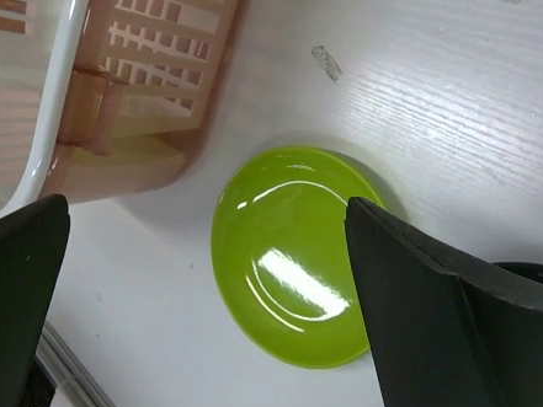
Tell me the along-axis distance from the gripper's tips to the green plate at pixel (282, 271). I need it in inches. 2.9 in
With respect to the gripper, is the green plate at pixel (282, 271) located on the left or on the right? Right
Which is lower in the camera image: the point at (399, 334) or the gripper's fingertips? The point at (399, 334)
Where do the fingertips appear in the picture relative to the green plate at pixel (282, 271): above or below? Above
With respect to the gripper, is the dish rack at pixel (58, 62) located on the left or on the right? Left
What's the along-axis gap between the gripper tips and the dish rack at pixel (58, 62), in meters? 0.117 m
